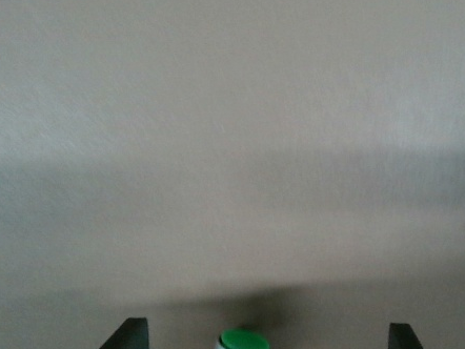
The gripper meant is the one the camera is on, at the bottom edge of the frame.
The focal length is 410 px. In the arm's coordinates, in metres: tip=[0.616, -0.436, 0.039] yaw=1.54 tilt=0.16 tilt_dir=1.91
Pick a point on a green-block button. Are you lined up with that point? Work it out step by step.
Green-block button: at (243, 343)
Where the gripper would land: (262, 313)
Offset right in the picture ≈ -0.010 m
Offset up in the picture ≈ -0.008 m
Picture right, in the arm's axes = (cos(yaw), sin(yaw)) = (cos(1.54), sin(1.54)) = (0.031, 1.000)
Picture up, in the arm's axes = (-sin(yaw), cos(yaw)) = (-1.000, 0.031)
Move = offset right * picture right + offset up * picture up = -0.010 * (0.031, 1.000) + (-0.008) * (-1.000, 0.031) = (0.008, -0.010) m
New position = tip + move = (0.616, -0.436) + (0.008, -0.010) = (0.624, -0.446) m
Distance to move = sqrt(0.008^2 + (-0.010)^2) = 0.013 m
Lined up (within 0.02 m)? 0.013 < 0.02, so yes
